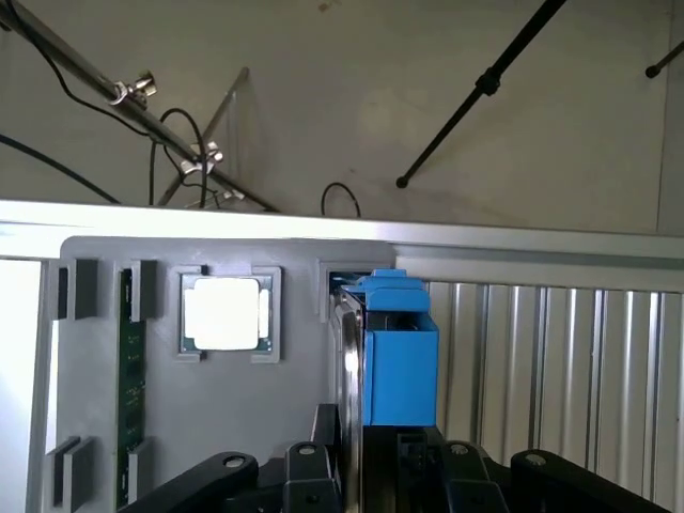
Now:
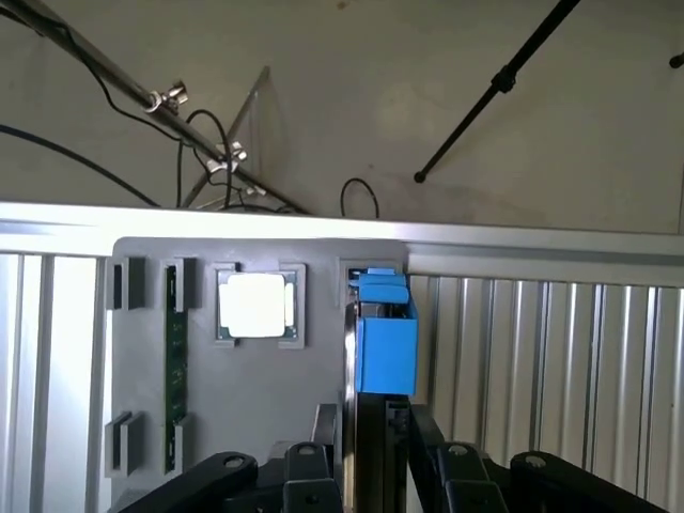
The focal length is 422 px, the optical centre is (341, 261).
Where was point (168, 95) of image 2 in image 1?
[135, 87]
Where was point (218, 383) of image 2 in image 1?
[181, 402]
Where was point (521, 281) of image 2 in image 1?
[517, 286]
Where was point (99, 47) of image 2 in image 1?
[69, 43]
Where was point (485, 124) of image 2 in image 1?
[467, 129]
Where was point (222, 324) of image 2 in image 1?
[187, 335]
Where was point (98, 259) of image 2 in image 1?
[43, 262]
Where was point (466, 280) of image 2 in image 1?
[458, 285]
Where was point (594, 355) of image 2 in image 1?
[596, 366]
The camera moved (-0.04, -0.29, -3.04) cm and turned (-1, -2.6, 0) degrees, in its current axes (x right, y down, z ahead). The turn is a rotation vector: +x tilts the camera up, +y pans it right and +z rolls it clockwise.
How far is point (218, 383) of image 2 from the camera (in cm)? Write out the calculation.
In image 1: (181, 402)
Lens distortion: small
Without the rotation = (181, 402) rotated by (1, 2.6, 0) degrees = (203, 392)
Disparity in x = 203 - 218 = -15 px
Pixels from centre = 203 - 341 = -138 px
Depth = (focal length * move right - pixels from centre * move ahead) / disparity = (422 * (-0.04) - (-138) * (-3.04)) / (-15) = (-16.88 - 419.52) / (-15) = -436.4 / (-15) = 29.1 cm
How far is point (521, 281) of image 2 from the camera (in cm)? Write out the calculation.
In image 1: (517, 286)
Lens distortion: small
Without the rotation = (517, 286) rotated by (1, 2.6, 0) degrees = (540, 279)
Disparity in x = 540 - 521 = 19 px
Pixels from centre = 540 - 341 = 199 px
Depth = (focal length * move right - pixels from centre * move ahead) / disparity = (422 * (-0.04) - 199 * (-3.04)) / 19 = (-16.88 - (-604.96)) / 19 = 588.08 / 19 = 31.0 cm
